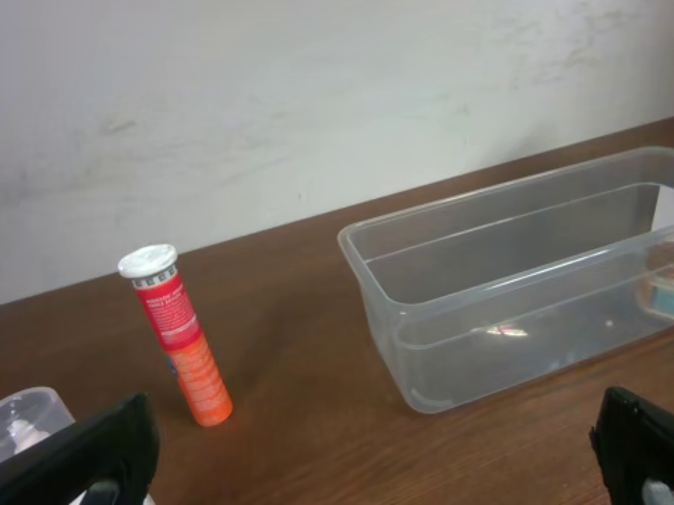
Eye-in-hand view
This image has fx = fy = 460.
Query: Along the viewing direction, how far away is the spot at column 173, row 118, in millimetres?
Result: About 574 millimetres
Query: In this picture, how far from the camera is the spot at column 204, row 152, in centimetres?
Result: About 60.0 centimetres
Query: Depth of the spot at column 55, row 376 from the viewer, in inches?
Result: About 17.4 inches
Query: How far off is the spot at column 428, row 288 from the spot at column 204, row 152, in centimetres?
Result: About 35.7 centimetres
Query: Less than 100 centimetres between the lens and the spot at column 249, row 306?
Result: Yes
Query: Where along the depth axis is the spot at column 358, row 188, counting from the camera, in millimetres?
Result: About 679 millimetres
